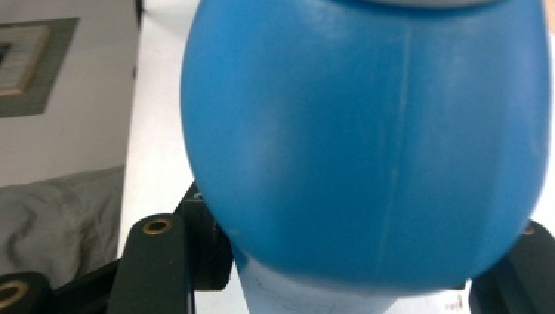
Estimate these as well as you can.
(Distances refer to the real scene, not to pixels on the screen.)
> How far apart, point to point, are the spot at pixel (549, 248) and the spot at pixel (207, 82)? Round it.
About 3 inches
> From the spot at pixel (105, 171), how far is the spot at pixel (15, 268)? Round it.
About 6 inches
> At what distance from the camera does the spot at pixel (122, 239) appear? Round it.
About 10 inches
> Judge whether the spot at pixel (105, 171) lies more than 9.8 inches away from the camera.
Yes
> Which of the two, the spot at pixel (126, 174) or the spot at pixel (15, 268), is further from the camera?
The spot at pixel (15, 268)
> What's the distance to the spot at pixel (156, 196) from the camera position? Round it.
About 11 inches
